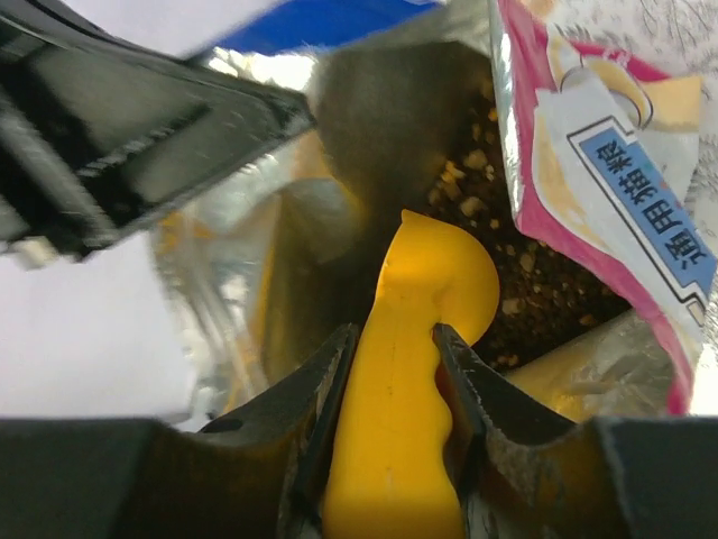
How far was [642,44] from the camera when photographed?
0.358m

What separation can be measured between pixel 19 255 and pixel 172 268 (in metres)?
0.054

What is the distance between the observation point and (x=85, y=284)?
2.264 feet

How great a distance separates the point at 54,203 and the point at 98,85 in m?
0.041

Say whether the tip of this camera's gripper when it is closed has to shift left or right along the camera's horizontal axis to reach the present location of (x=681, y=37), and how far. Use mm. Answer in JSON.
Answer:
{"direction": "right", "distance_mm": 226}

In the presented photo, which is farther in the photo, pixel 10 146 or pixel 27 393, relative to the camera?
pixel 27 393

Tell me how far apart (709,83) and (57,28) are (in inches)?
15.17

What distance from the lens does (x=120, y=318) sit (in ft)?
2.450

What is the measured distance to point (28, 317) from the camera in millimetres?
665

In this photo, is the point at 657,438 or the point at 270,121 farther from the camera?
the point at 270,121

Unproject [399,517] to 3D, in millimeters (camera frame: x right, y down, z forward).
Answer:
(6, 36, 70)

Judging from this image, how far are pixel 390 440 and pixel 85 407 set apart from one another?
839 millimetres

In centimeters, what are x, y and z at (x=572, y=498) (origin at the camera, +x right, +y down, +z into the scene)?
(1.9, 2.0, 4.1)

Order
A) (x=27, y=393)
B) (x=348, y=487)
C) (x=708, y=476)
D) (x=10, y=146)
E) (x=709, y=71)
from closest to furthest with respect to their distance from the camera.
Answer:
1. (x=708, y=476)
2. (x=348, y=487)
3. (x=10, y=146)
4. (x=709, y=71)
5. (x=27, y=393)

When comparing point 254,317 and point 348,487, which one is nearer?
point 348,487

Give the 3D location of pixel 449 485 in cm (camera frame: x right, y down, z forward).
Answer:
(1.4, 3.4, 7.4)

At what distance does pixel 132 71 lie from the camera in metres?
0.163

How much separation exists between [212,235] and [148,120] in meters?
0.054

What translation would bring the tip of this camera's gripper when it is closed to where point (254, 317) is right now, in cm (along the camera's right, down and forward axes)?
(-5.7, 0.1, 6.9)

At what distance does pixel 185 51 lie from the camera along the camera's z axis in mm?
622

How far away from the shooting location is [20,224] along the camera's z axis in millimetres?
158

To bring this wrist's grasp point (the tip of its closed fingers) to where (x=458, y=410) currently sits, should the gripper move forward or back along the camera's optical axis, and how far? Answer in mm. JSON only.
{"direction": "back", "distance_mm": 60}

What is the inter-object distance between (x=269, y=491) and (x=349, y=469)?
0.084ft

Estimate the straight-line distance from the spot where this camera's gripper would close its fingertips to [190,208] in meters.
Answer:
0.106

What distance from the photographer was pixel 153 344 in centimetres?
80.2

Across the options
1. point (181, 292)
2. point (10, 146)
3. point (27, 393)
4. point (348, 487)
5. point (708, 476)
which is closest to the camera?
point (708, 476)

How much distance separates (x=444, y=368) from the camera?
0.112 meters
